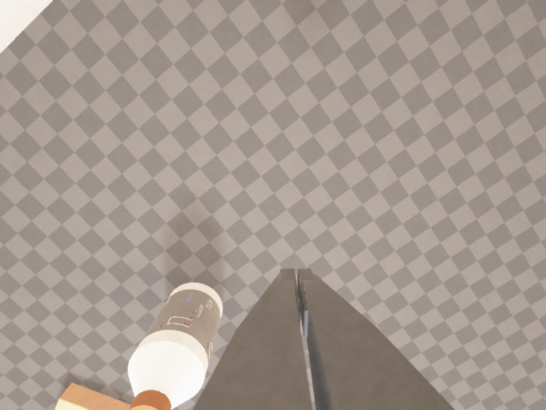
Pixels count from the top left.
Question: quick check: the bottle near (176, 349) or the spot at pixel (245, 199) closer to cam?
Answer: bottle near (176, 349)

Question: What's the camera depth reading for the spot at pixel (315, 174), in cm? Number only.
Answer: 31.2

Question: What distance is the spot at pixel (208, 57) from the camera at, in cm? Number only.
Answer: 28.3

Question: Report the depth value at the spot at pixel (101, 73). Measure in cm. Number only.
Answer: 28.6

